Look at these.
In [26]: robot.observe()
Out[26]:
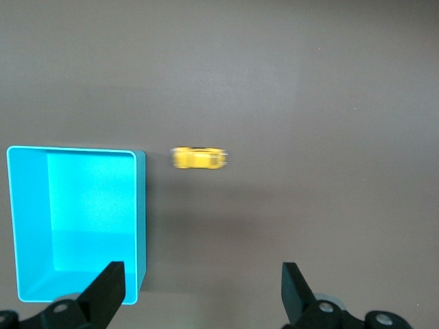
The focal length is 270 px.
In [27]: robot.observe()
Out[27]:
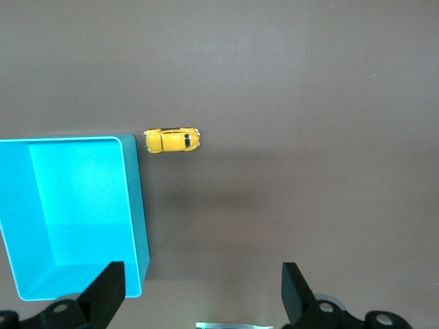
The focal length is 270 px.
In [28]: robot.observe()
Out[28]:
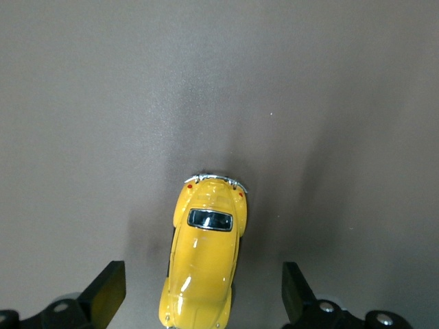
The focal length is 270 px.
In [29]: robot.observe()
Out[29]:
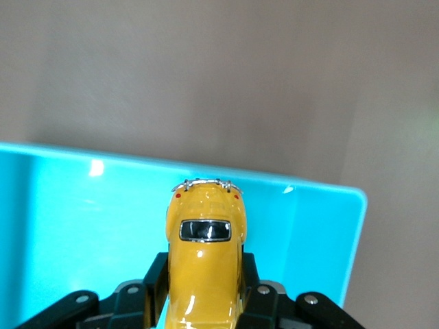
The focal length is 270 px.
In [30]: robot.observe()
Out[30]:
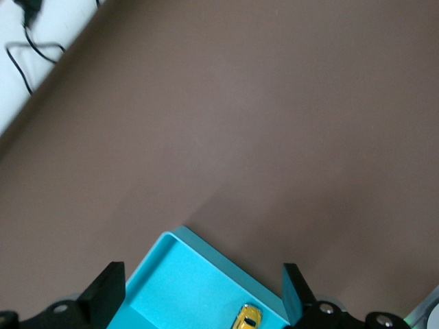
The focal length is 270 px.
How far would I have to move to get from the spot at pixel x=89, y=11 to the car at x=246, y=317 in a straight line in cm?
72.6
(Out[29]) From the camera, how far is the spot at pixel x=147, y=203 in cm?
28.2
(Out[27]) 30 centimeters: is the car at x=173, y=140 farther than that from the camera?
Yes.
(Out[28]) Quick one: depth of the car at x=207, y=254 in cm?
15.2
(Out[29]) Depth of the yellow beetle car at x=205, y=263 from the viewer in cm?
12.8
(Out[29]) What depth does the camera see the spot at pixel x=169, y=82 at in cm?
27.0
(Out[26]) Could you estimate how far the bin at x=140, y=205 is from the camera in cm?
54.5
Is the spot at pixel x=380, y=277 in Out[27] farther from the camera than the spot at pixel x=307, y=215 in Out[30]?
Yes.
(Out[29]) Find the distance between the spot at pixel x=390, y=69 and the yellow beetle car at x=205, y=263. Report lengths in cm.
32.1
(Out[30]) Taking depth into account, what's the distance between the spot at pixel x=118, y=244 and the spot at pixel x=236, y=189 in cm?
28.8
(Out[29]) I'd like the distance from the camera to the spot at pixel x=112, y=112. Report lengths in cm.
26.4
